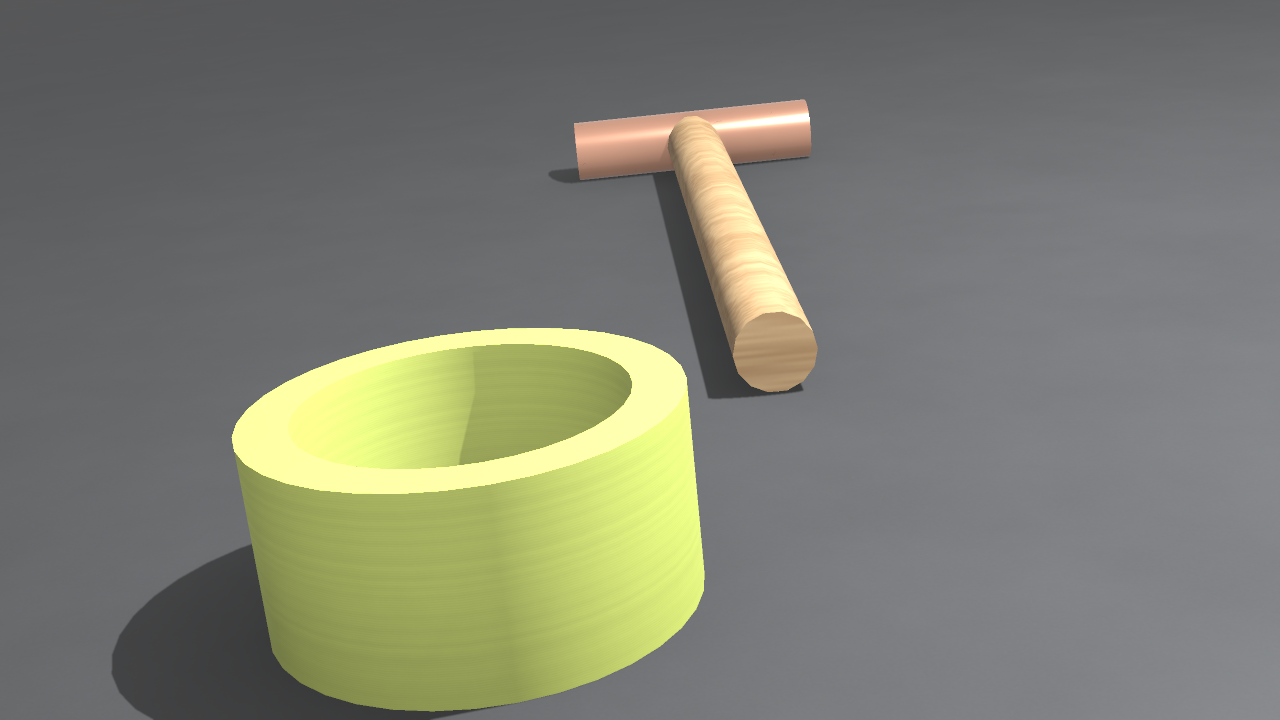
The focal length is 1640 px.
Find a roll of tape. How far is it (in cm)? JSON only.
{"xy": [477, 538], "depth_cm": 31.8}
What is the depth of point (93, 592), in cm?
39.8
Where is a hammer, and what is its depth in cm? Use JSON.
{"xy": [723, 218], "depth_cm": 58.3}
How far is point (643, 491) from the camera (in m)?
0.334
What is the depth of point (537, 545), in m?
0.321
